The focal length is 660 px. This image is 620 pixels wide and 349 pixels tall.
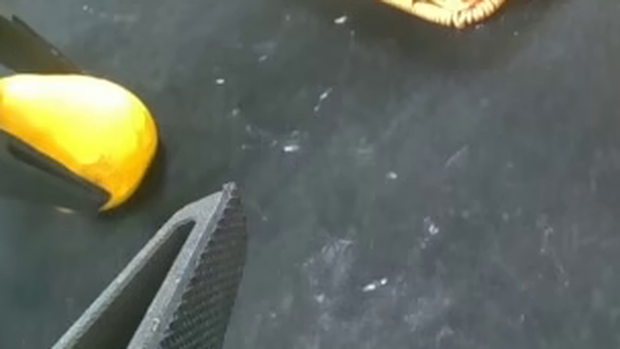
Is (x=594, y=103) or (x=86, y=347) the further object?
(x=594, y=103)

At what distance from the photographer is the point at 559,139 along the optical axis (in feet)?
0.96

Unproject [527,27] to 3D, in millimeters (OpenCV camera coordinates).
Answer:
(113, -77, 341)

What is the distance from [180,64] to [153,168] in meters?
0.08

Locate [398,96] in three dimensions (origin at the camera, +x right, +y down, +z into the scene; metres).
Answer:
(0.047, -0.040, 0.351)

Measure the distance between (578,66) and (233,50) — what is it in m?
0.21

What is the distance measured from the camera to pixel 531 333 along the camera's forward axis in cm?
24.7

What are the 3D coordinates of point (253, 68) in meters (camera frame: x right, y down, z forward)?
(-0.031, -0.062, 0.414)

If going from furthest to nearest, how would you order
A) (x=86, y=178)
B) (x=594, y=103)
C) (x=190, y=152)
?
(x=190, y=152) > (x=86, y=178) > (x=594, y=103)

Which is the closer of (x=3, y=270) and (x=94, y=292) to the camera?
(x=94, y=292)

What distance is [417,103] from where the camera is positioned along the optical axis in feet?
1.13

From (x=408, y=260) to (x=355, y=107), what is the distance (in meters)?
0.10

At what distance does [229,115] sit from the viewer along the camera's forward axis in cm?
39.9

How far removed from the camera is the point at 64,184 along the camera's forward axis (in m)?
0.34

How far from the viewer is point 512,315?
0.836ft

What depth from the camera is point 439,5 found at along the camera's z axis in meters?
0.36

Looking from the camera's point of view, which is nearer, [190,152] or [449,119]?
[449,119]

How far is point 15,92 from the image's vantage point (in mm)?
352

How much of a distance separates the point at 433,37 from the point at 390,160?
3.22 inches

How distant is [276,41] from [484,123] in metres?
0.15

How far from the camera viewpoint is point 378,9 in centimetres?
39.9

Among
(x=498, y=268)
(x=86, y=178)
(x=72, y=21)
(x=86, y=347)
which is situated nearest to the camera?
(x=86, y=347)

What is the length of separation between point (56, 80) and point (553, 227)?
259 millimetres
